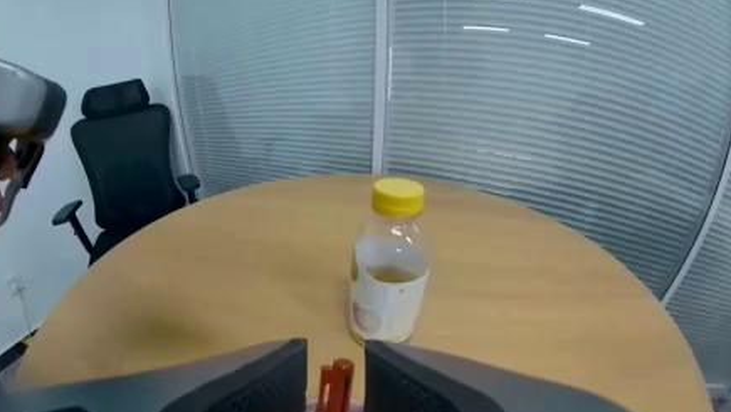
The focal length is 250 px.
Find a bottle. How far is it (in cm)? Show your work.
Pixel: (390, 261)
Opposite edges: (351, 258), (427, 262)
Span in pixels = sqrt((427 - 351)**2 + (262 - 258)**2) = 76 px
True span ~ 6.4 cm
Distance = focal length * true span / span in pixels = 250 * 6.4 / 76 = 21.1 cm
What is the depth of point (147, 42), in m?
1.14
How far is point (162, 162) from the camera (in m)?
1.21
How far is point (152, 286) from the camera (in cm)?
33.1
